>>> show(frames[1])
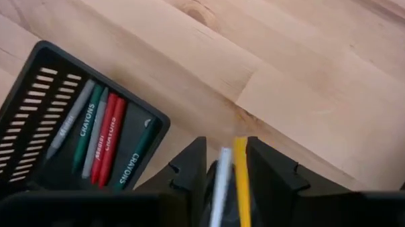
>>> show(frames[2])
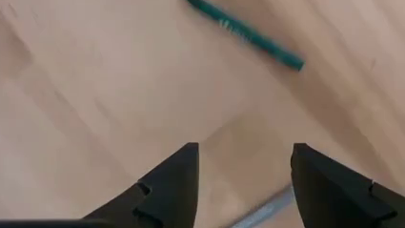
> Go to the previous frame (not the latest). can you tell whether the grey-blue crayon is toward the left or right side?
left
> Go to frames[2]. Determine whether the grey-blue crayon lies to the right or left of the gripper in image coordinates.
right
